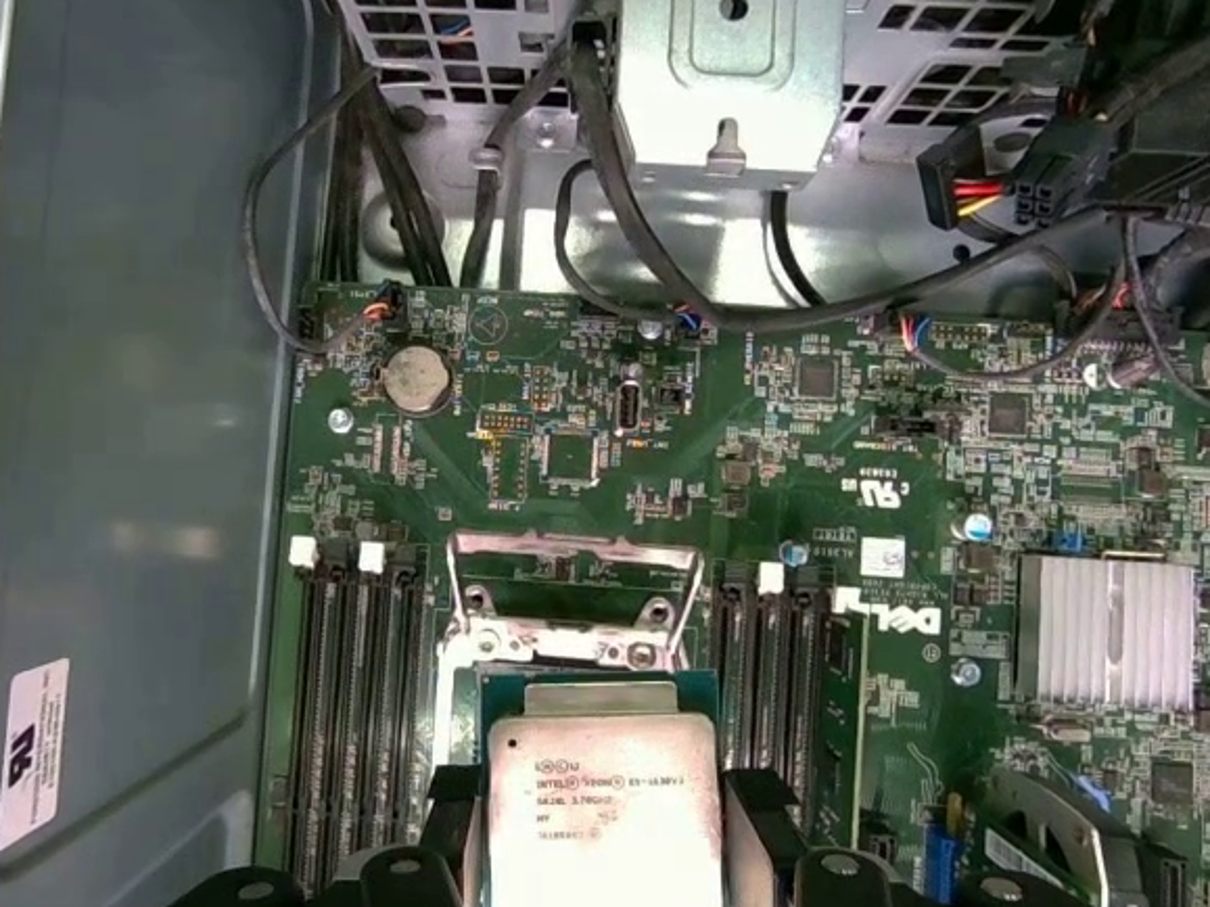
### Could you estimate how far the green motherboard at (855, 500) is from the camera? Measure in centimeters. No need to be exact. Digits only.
25

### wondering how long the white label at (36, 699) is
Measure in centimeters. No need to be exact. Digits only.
3

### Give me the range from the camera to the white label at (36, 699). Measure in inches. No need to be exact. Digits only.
6

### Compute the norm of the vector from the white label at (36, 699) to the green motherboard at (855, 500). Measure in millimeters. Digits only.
215

